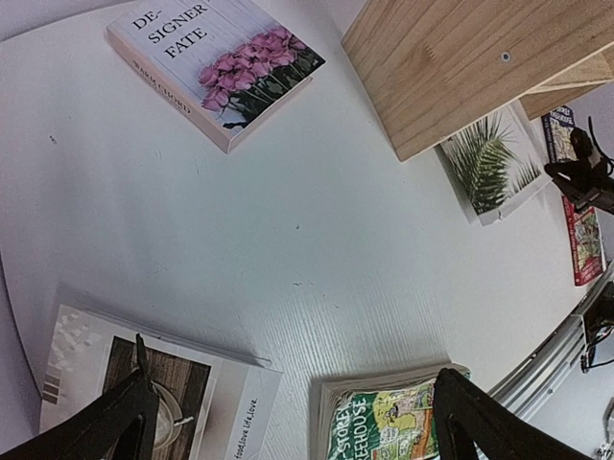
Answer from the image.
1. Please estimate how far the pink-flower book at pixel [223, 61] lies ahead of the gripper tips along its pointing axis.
Still 30 centimetres.
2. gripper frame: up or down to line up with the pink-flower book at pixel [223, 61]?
The gripper should go up.
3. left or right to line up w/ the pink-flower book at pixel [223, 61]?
Going by the photo, left.
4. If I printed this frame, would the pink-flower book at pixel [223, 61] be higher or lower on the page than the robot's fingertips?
The pink-flower book at pixel [223, 61] is higher in the frame.
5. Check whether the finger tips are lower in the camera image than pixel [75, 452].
No.
